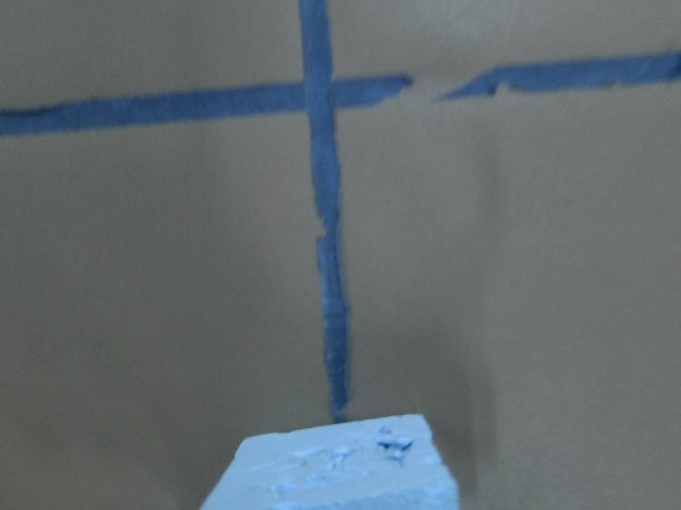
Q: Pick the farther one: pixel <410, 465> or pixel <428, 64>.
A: pixel <428, 64>
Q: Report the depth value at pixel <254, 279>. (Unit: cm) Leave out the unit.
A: 17.4
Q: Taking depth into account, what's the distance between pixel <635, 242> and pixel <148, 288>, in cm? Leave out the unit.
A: 16.7
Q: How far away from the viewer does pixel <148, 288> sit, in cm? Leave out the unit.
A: 17.4
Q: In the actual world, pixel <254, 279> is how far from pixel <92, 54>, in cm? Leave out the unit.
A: 9.7
